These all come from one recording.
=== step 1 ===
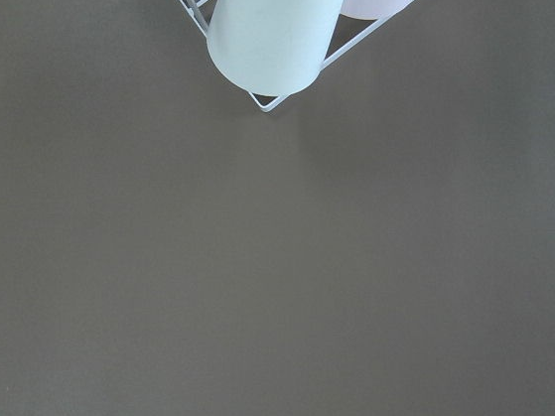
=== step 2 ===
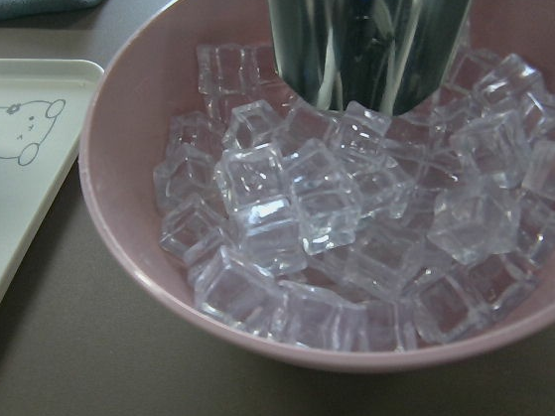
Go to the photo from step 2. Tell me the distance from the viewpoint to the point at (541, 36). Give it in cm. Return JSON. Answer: {"result_cm": 19.4}
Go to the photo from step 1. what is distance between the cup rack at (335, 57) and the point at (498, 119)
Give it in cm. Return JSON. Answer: {"result_cm": 13.9}
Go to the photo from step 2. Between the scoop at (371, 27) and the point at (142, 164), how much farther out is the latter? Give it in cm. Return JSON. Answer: {"result_cm": 4.8}
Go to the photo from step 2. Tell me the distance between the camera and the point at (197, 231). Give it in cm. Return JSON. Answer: {"result_cm": 19.5}
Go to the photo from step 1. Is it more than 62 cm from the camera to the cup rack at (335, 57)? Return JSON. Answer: {"result": false}
